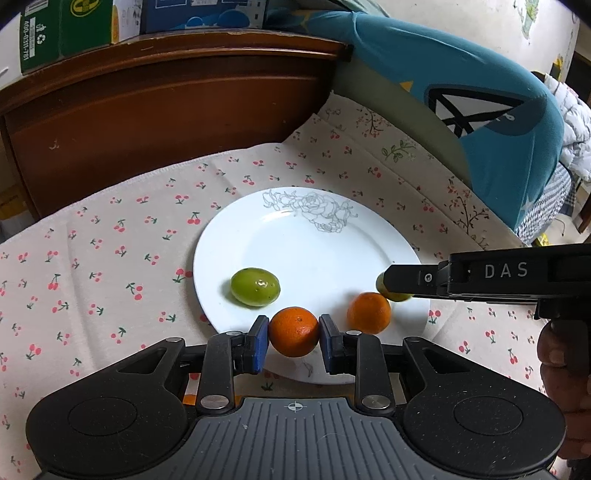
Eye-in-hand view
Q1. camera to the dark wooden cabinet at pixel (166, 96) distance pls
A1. 256 millimetres

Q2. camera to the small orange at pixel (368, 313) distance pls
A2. 186 millimetres

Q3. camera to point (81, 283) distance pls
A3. 183 millimetres

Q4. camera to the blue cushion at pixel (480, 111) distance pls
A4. 201 millimetres

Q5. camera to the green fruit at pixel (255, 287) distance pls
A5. 188 millimetres

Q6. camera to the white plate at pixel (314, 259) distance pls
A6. 243 millimetres

